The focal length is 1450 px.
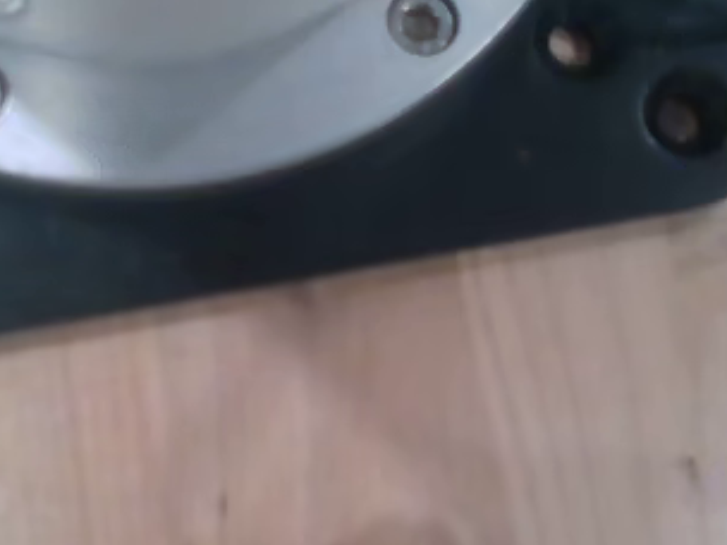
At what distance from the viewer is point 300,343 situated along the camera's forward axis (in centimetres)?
18.7

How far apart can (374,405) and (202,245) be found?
0.119ft

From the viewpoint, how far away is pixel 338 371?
18.7 centimetres

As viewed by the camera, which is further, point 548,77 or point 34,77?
point 548,77

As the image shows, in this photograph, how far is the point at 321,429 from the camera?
18.6cm

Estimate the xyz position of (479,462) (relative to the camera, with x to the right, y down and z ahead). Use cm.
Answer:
(1.5, 2.4, 18.8)

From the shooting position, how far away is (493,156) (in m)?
0.17

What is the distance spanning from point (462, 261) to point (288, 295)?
23mm

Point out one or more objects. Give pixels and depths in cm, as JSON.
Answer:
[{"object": "black base plate", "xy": [214, 233], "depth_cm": 16.5}]

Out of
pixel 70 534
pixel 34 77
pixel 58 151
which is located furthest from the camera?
pixel 70 534

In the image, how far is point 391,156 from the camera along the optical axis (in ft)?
0.56

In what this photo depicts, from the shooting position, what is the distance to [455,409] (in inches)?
7.42

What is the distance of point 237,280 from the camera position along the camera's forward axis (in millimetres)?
165

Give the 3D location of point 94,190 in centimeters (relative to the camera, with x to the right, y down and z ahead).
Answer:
(-3.0, -0.9, 16.4)

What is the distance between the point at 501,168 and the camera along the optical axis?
17.6 cm

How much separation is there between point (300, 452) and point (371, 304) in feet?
0.07

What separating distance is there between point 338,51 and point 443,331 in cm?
5.6

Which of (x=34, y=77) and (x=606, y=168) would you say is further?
(x=606, y=168)
